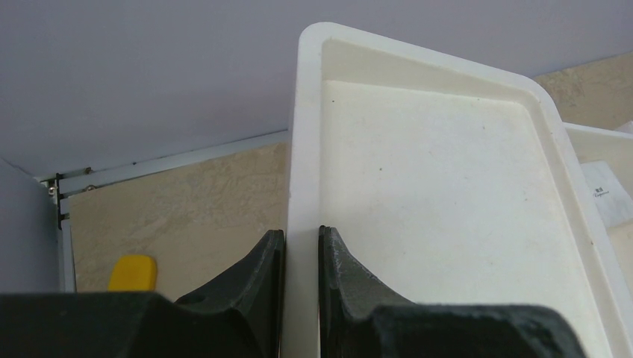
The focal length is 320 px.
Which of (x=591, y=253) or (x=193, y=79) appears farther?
(x=193, y=79)

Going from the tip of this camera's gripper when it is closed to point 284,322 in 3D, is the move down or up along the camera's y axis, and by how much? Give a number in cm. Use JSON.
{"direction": "down", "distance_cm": 2.6}

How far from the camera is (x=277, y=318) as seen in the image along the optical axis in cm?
11.6

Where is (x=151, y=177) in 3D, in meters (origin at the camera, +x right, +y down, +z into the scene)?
(-0.231, -0.006, 0.433)

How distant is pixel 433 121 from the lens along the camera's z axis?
8.62 inches

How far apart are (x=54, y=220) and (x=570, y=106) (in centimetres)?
86.1

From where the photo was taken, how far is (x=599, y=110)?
23.80 inches

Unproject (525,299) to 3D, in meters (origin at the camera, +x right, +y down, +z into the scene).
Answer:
(0.117, 0.068, 0.183)

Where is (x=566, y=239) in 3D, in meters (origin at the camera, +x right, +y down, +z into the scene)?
(0.156, 0.037, 0.203)

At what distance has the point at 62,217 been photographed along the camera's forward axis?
1.344ft

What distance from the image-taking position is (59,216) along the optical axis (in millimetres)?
408

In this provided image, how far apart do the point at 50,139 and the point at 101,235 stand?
0.128m

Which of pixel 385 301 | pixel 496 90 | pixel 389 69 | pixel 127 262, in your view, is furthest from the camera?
pixel 127 262

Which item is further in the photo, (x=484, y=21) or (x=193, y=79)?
(x=484, y=21)

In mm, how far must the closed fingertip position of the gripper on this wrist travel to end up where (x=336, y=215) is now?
33

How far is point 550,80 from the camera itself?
0.622m

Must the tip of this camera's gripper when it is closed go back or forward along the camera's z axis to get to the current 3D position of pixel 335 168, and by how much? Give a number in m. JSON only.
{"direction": "forward", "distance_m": 0.039}

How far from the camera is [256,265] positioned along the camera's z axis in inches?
3.90

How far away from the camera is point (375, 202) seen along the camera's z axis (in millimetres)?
185

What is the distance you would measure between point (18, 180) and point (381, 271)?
17.95 inches

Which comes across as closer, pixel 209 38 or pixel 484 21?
pixel 209 38

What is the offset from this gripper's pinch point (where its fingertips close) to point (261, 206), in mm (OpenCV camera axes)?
(-73, 8, 288)

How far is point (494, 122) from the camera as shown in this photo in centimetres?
23.0

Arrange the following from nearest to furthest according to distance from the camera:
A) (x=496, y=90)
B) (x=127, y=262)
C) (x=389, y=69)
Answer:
(x=389, y=69) → (x=496, y=90) → (x=127, y=262)

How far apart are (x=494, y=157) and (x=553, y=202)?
1.89 inches

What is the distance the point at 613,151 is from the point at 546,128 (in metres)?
0.106

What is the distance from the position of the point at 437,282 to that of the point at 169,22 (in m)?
0.322
